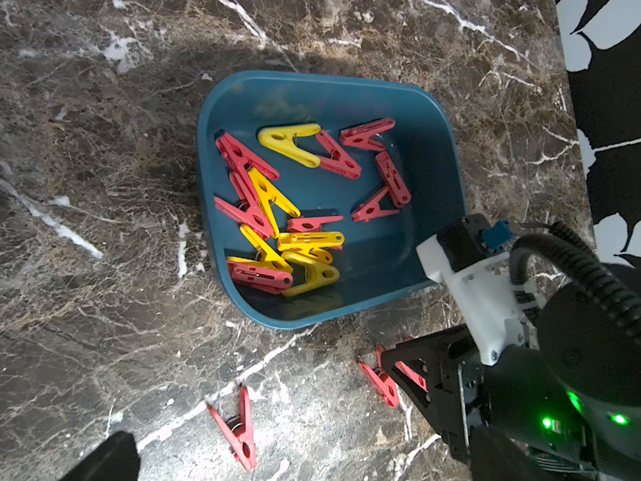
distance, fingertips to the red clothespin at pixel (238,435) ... 18.5 centimetres
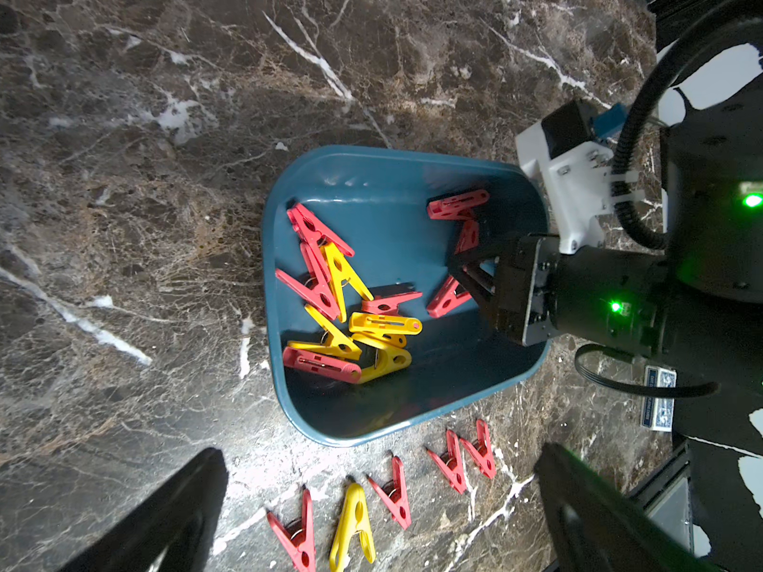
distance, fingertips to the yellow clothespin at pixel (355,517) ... 19.7 centimetres
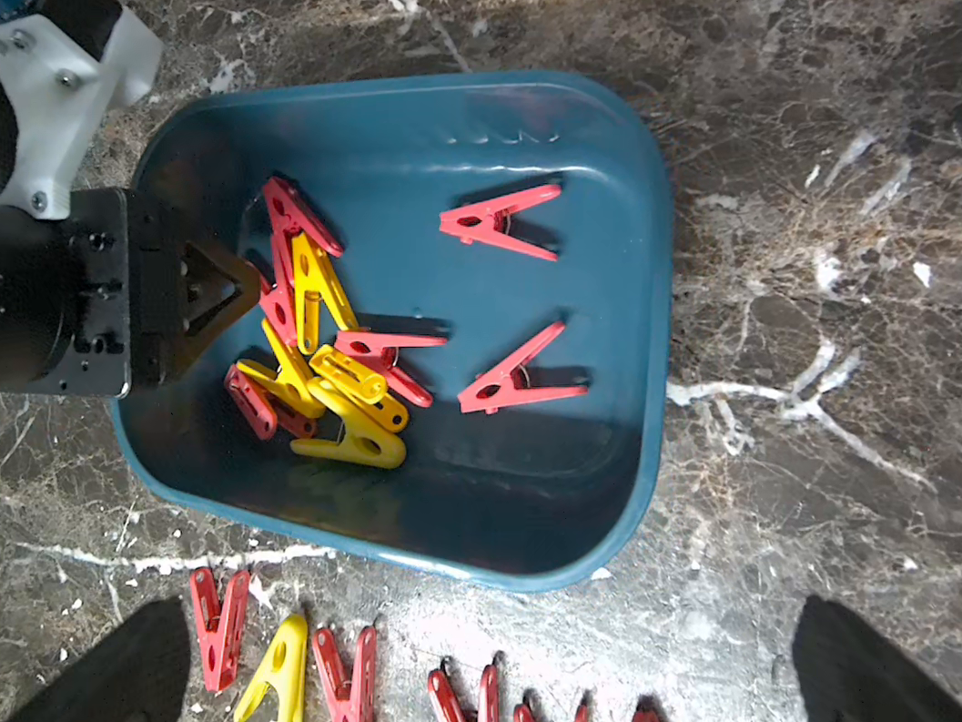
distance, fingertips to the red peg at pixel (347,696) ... 24.7 centimetres
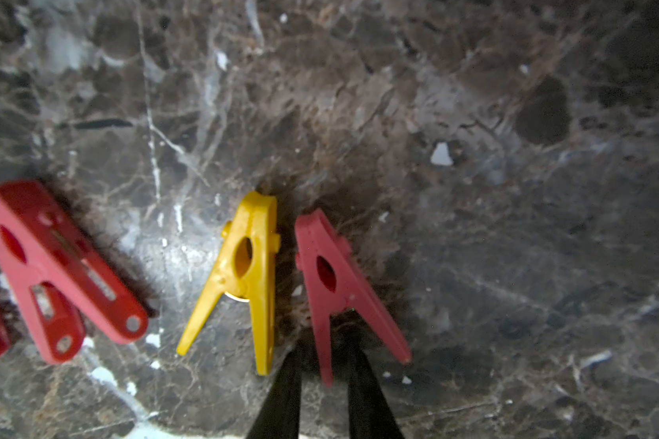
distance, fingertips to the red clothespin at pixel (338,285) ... 3.5 centimetres
